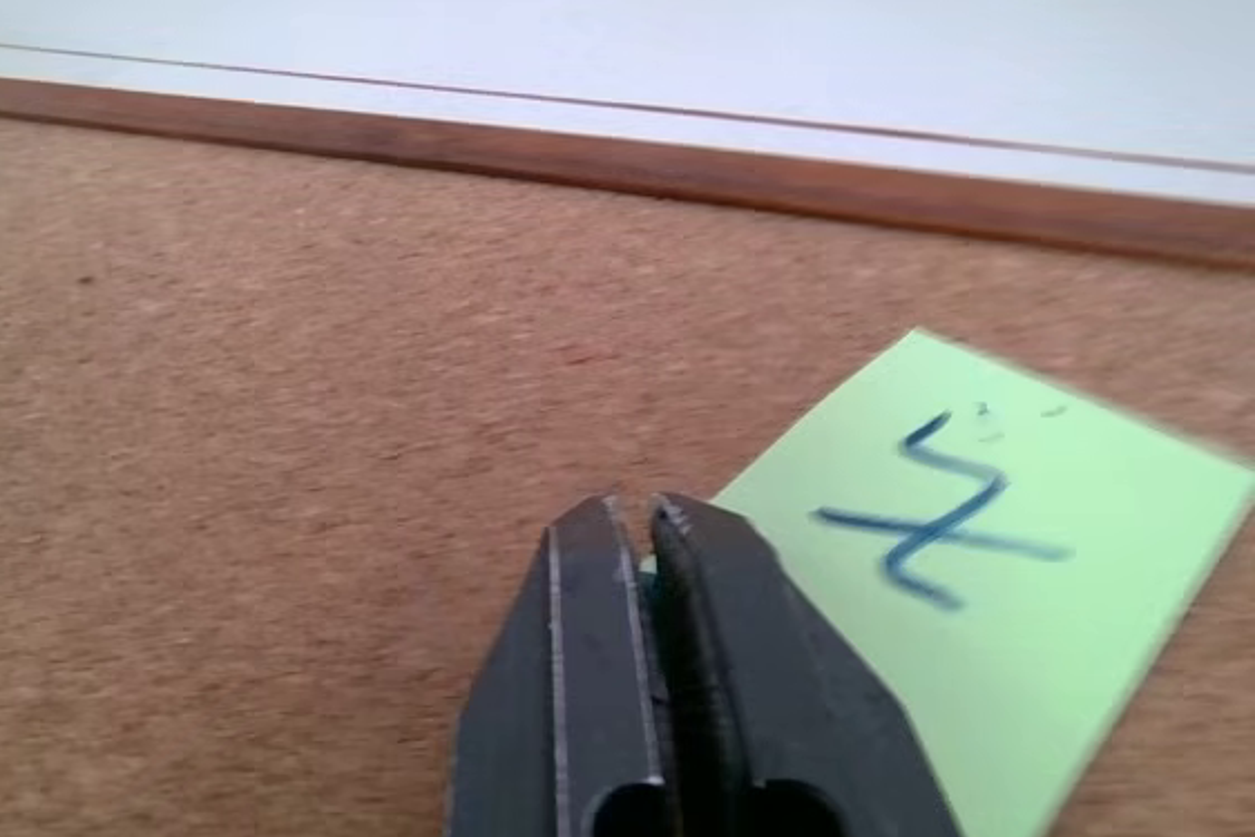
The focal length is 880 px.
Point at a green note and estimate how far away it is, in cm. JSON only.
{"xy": [988, 592], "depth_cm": 10.6}
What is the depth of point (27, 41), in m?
0.322
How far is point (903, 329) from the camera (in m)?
0.142
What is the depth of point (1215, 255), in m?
0.144
